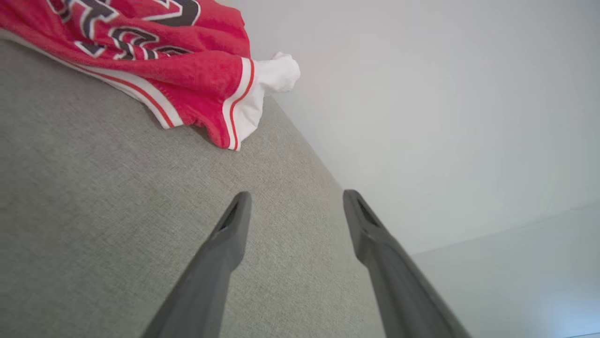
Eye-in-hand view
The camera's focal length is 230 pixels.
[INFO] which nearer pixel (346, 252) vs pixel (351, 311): pixel (351, 311)
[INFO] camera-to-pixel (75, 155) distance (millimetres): 143
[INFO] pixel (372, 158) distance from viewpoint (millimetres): 634
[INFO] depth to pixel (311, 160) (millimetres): 407
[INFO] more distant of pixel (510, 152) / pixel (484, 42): pixel (510, 152)
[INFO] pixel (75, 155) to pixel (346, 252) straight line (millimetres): 326
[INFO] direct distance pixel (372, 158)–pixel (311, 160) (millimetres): 291
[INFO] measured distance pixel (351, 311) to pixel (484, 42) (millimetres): 552
